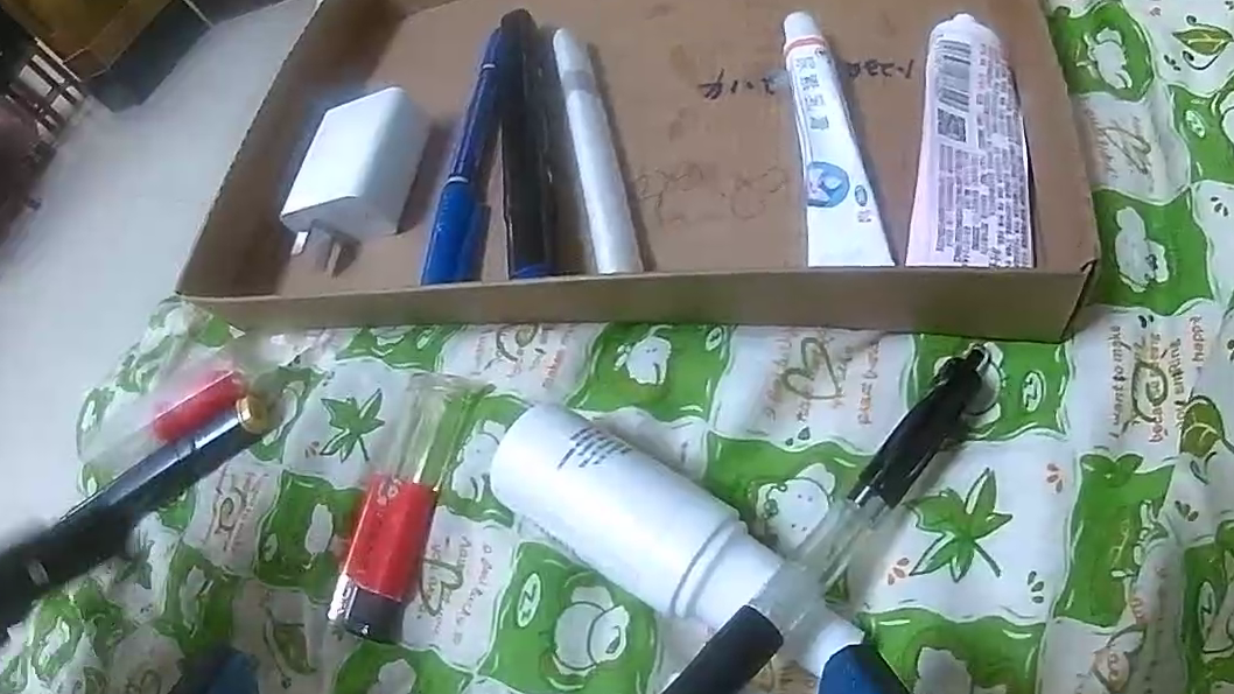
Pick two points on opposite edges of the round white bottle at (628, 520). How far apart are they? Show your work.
True span ≈ 2.9 cm
Opposite edges: (596, 571), (665, 465)
Span in pixels = √((665 - 596)² + (571 - 465)²) = 126 px
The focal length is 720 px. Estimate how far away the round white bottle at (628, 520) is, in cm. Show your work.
Distance = focal length × true span / span in pixels = 720 × 2.9 / 126 = 16.6 cm
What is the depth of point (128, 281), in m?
1.550
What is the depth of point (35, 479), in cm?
147.3
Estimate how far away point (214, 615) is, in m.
0.224
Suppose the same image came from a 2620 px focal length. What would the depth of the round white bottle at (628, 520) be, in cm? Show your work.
Distance = focal length × true span / span in pixels = 2620 × 2.9 / 126 = 60.3 cm
